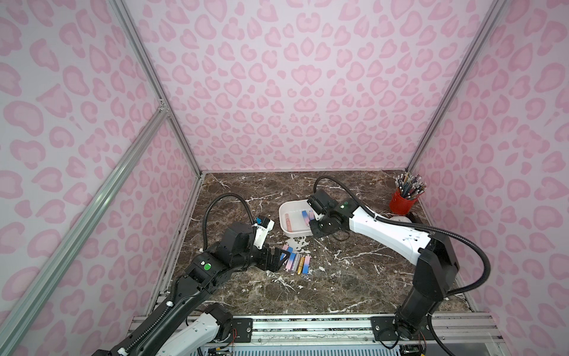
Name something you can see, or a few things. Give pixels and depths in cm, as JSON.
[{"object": "bundle of pencils", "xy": [411, 187], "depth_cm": 92.6}, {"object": "aluminium base rail", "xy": [304, 332], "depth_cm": 75.9}]
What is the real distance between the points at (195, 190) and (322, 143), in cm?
72.8
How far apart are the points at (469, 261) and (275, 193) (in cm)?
87.2
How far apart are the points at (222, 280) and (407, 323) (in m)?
0.541
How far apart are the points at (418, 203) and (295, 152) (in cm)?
66.8
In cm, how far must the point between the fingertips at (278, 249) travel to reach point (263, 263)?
10.7
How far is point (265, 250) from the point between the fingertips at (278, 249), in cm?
11.0
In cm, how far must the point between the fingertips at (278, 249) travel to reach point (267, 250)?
11.3
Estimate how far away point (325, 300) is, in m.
0.815
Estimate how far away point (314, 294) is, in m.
0.827
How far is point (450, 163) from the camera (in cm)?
97.9
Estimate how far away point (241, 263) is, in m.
0.580
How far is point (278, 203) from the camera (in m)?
1.100
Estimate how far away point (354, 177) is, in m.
1.210
